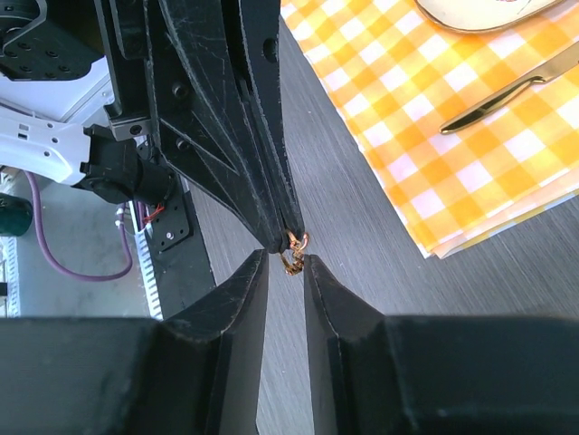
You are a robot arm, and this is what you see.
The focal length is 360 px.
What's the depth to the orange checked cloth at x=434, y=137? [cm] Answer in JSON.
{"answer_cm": 38.0}

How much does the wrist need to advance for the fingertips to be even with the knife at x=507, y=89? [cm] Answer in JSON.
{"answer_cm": 24.4}

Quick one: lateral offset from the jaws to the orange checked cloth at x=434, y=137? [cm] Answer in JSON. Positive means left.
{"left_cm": -15.7}

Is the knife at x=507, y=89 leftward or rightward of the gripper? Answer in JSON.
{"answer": "right"}

